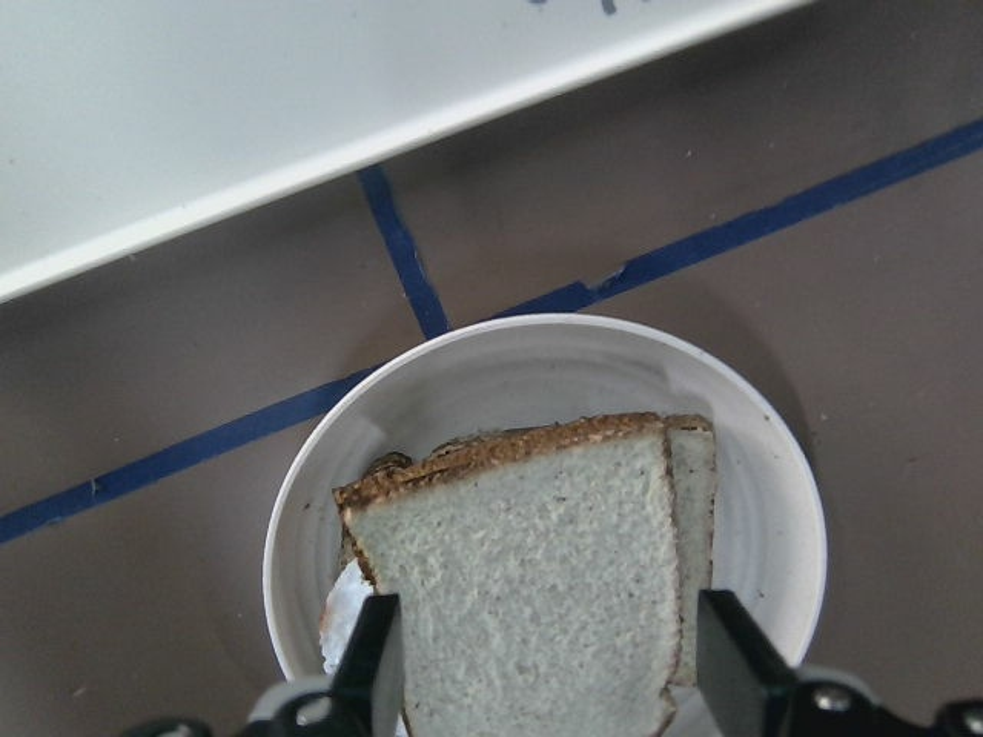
Q: Check the distance from my fingertips to the plate at <513, 372>. I need it in centimetres. Just the number.
A: 10.4
Q: How far off is the bread at <527, 551> from the hand's fingertips (centimetres)? Just the number.
A: 7.1
